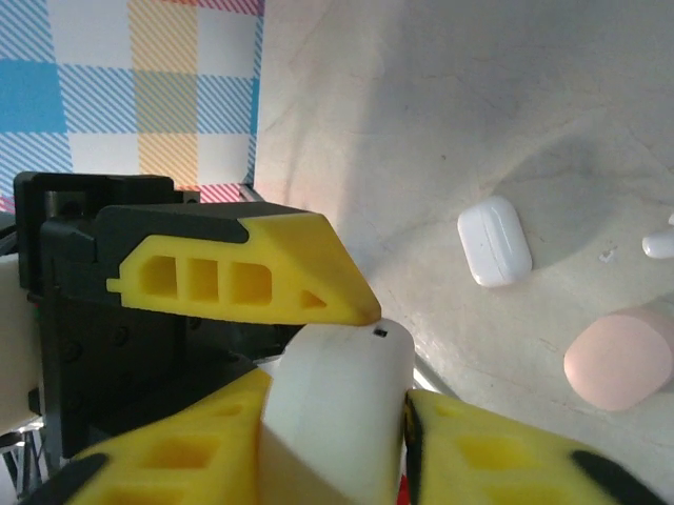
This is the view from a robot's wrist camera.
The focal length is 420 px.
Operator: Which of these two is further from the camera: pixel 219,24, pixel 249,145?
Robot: pixel 249,145
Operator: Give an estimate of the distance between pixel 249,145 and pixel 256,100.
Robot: 7.5 cm
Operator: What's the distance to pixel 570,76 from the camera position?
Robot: 23.4 cm
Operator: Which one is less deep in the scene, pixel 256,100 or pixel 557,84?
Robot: pixel 557,84
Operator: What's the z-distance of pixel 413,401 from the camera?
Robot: 8.4 cm
